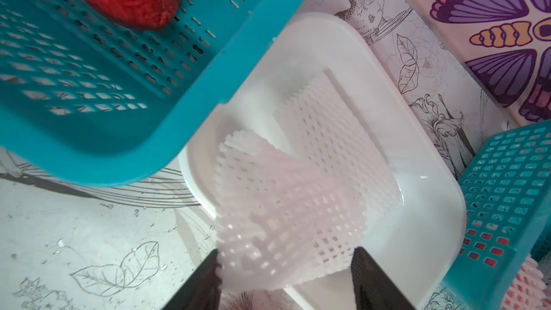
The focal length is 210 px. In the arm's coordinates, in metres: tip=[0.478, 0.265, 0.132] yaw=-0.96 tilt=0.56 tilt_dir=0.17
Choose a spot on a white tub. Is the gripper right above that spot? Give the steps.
White tub: at (427, 217)
Spot straight below the gripper: (258, 201)
Offset right in the image ~ 0.169 m
Offset up in the image ~ -0.015 m
Image right, in the arm's axes = (cos(yaw), sin(yaw)) = (cos(-0.96), sin(-0.96)) = (0.574, -0.819)
Image up, in the arm's axes = (-sin(yaw), cos(yaw)) = (0.819, 0.574)
Move = offset right * image right + offset up * image up = 0.169 * (0.574, -0.819) + (-0.015) * (0.819, 0.574) = (0.085, -0.147) m
Goal = tip + move = (0.478, 0.265) + (0.085, -0.147) = (0.563, 0.118) m
Distance to move = sqrt(0.085**2 + (-0.147)**2) = 0.170 m
Lined up (within 0.02 m)? 0.170 >= 0.02, so no
